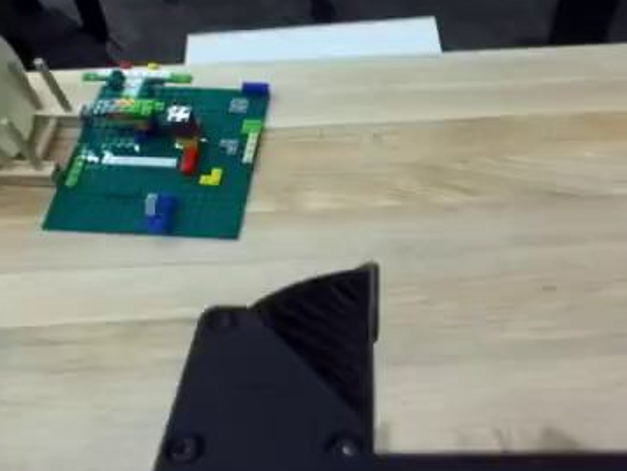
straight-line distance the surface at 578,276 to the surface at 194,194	12 inches
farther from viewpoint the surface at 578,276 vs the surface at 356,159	The surface at 356,159
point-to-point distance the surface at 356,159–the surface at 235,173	4 inches
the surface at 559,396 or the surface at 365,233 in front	The surface at 559,396
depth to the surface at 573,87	22 inches
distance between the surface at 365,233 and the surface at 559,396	7 inches
